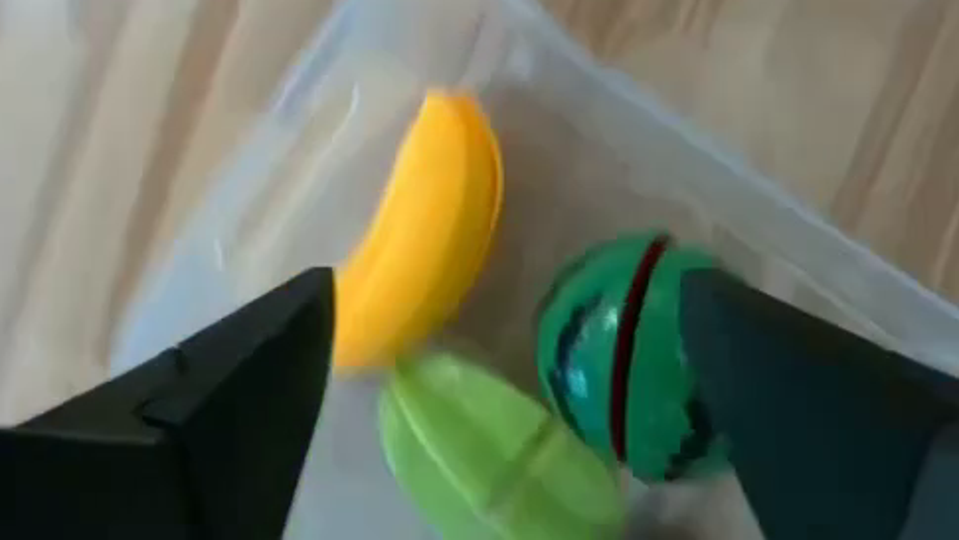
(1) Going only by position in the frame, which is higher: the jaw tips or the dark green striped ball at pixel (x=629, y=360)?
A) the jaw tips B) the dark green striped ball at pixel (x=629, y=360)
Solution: A
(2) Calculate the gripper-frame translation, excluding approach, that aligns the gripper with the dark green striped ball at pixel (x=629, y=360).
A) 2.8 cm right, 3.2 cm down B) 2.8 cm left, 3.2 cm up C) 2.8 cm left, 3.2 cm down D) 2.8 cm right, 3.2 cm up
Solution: A
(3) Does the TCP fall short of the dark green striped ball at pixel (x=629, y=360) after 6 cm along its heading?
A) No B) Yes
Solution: A
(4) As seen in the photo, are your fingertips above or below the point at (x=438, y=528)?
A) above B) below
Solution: A
